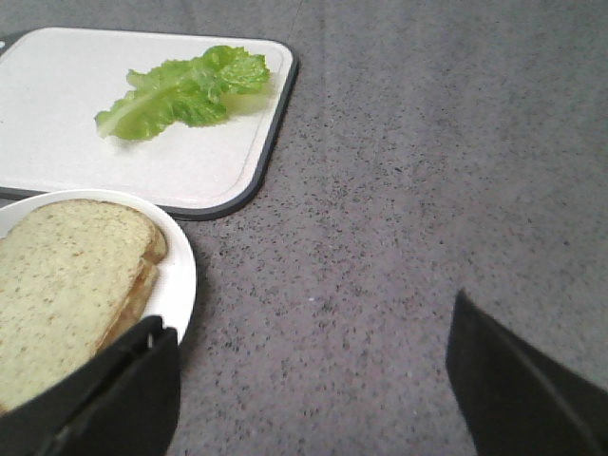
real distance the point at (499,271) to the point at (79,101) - 0.38 m
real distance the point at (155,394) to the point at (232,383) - 0.17 m
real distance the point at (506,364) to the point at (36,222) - 0.28 m
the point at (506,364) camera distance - 0.09 m
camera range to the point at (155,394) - 0.10 m
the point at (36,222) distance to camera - 0.29 m
